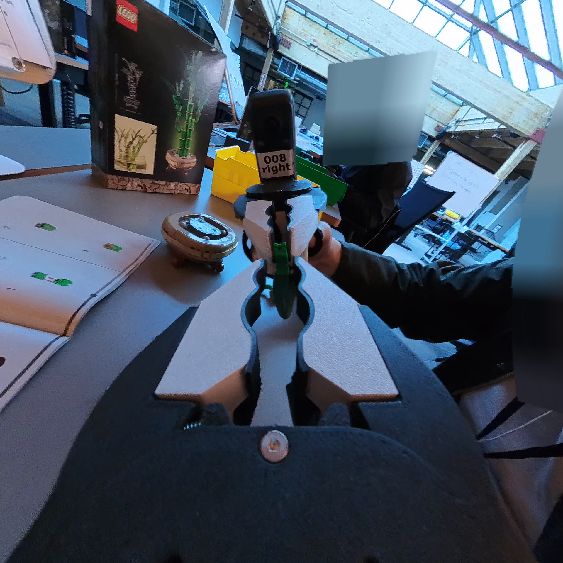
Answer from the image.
Along the viewing direction, how far away is the spot at <213, 136>?
A: 237.5 cm
B: 117.5 cm
B
how far away is the spot at <395, 16> from the camera in this shot
A: 887.5 cm
B: 429.6 cm
C: 1833.5 cm
B
How far do you reckon the spot at <509, 50> is from the open instruction booklet near <61, 259>?
A: 253.0 cm
B: 441.2 cm
C: 769.5 cm
D: 145.0 cm
C
how far away is the open instruction booklet near <61, 259> from the camera in this shot
A: 50.3 cm
B: 35.8 cm
C: 18.2 cm
D: 25.5 cm
D
Need to know if the spot at <245, 378> is further from the camera than the dark green leaf near <283, 300>.
A: No
B: Yes
A
depth of the spot at <187, 255>
A: 52.6 cm
B: 31.2 cm
C: 18.5 cm
D: 11.0 cm
B
